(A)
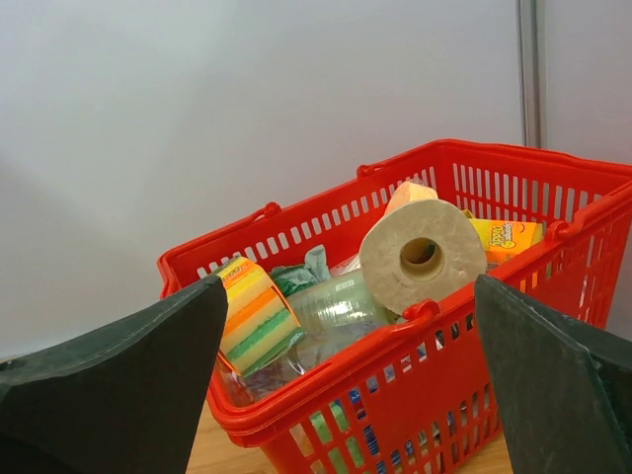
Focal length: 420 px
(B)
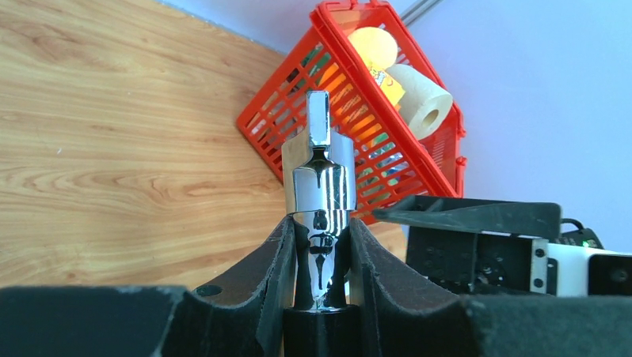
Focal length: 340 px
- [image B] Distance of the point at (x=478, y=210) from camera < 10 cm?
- no
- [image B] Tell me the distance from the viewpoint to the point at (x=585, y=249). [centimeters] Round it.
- 22 cm
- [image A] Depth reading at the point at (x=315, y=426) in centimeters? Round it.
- 29 cm
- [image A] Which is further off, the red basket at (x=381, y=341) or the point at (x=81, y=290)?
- the point at (x=81, y=290)
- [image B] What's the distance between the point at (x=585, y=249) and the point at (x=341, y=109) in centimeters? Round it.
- 32 cm
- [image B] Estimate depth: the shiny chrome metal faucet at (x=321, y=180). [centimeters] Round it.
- 12 cm
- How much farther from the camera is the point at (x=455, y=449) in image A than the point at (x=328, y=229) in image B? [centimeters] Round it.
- 28 cm
